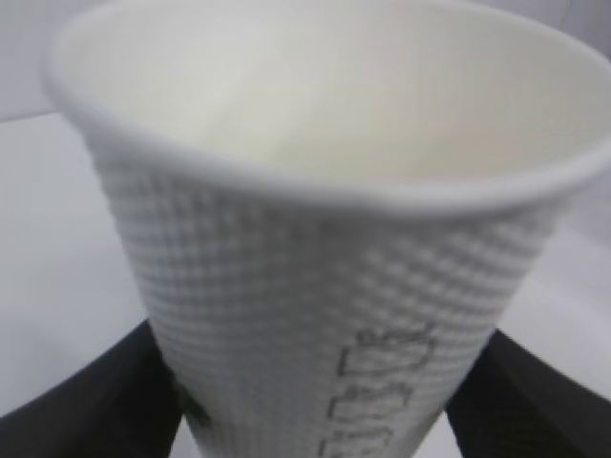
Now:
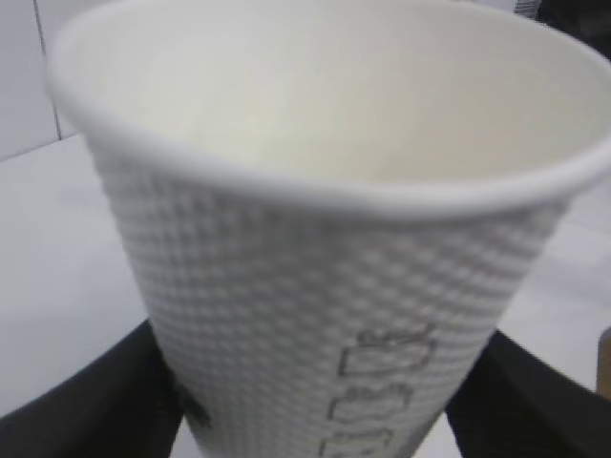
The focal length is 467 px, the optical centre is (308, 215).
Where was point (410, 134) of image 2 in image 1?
out of view
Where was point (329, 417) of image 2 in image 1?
moved
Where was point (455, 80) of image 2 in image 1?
out of view
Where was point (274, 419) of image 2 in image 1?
moved
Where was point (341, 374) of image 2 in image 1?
moved
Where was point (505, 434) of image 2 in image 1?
on the gripper
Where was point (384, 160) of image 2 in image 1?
out of view
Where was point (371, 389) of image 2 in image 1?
moved
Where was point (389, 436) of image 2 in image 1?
moved
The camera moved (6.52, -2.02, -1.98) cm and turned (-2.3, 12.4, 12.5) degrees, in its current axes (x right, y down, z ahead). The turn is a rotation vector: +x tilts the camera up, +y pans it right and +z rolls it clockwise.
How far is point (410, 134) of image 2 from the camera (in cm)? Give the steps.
Match in image 1: out of view, so can't triangulate
Depth by eye ≈ 11.6 cm
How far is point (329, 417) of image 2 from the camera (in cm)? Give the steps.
Match in image 1: it moved, so can't triangulate
Depth by eye ≈ 7.5 cm
